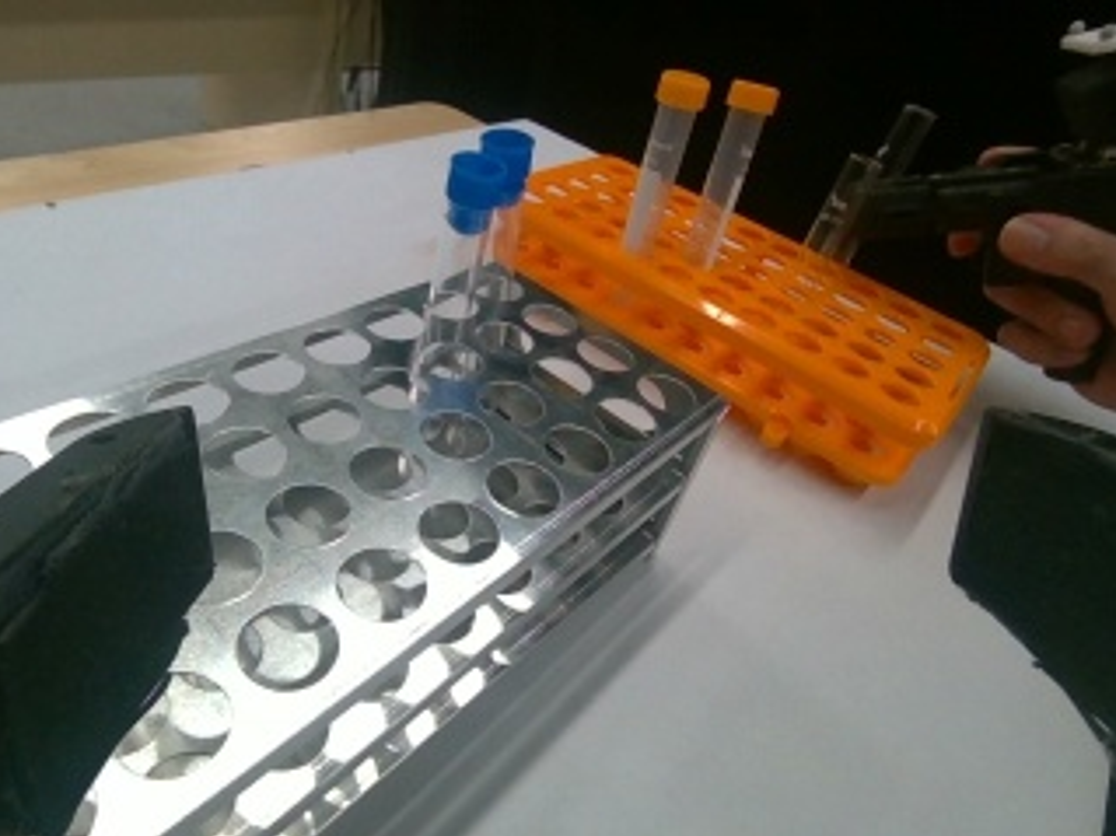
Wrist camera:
From the lens, the orange rack at [837, 362] is about thirty-three centimetres away.
Relative to the camera, the blue cap at [477, 173] sits at a depth of twenty-one centimetres.
